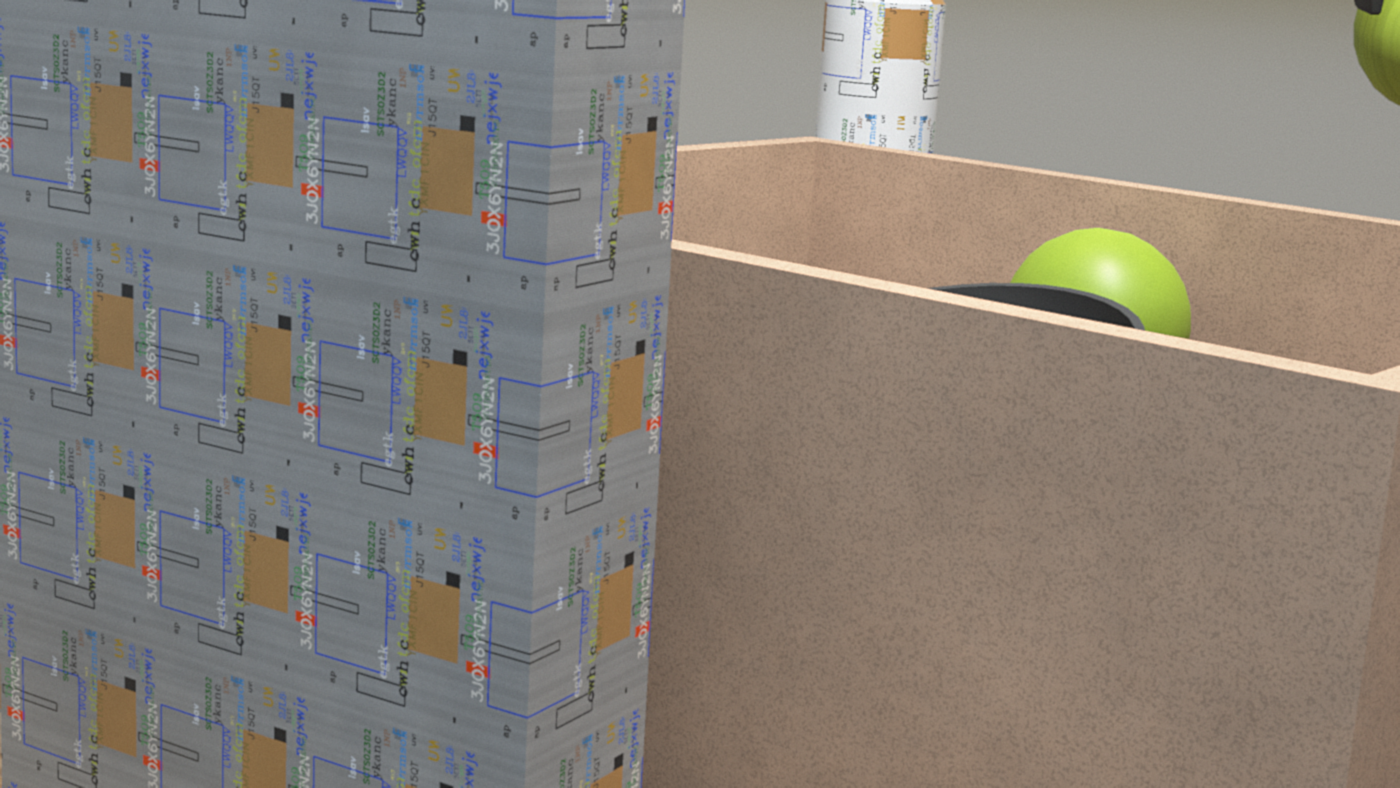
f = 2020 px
Input: What's the depth to pixel [767, 654]? Give it in inches.
Output: 23 inches
Input: What's the depth to pixel [441, 225]? Give it in inches.
Output: 20 inches
Input: What's the depth to pixel [375, 681]? Give it in inches.
Output: 21 inches
Input: What's the depth to pixel [1047, 516]? Give it in inches.
Output: 21 inches
Input: What's the depth to pixel [446, 261]? Give it in inches.
Output: 20 inches
